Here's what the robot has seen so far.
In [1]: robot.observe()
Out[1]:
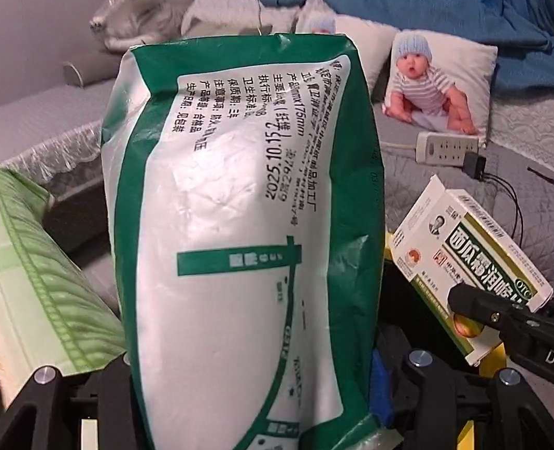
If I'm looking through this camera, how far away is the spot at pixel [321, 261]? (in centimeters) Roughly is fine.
8
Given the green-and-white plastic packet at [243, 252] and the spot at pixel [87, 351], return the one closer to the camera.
green-and-white plastic packet at [243, 252]
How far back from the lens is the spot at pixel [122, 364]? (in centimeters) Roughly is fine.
7
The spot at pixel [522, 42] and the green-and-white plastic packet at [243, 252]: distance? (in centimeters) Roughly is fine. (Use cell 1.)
136
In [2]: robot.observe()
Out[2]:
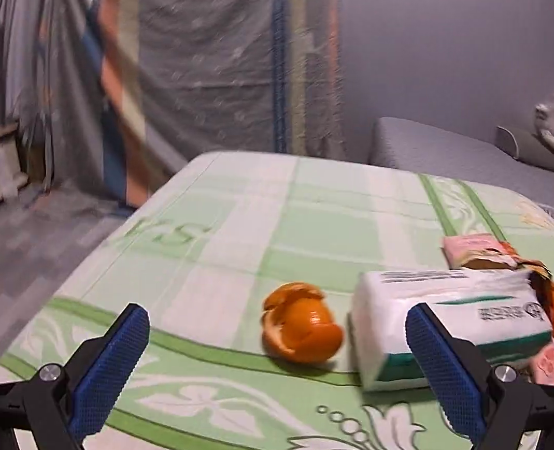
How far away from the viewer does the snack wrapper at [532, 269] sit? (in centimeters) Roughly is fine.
23
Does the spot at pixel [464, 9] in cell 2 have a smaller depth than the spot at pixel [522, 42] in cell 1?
Nope
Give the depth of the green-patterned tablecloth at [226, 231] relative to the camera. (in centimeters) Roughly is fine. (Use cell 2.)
36
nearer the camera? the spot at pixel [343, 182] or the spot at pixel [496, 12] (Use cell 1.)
spot at pixel [343, 182]
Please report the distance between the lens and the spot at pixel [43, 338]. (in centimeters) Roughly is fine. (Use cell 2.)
20
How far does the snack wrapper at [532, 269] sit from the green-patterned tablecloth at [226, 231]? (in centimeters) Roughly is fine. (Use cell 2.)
33
